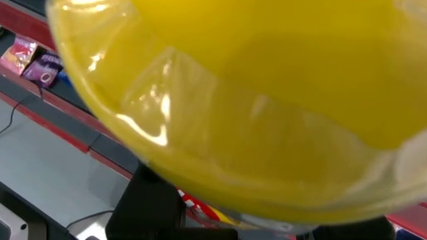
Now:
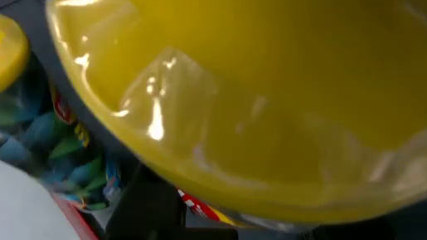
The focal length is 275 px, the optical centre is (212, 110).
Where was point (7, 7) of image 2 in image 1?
out of view
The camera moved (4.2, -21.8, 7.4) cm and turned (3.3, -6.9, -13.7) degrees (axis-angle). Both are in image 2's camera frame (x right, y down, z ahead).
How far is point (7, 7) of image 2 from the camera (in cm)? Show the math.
In image 1: out of view, so can't triangulate
Estimated depth ≈ 50.6 cm
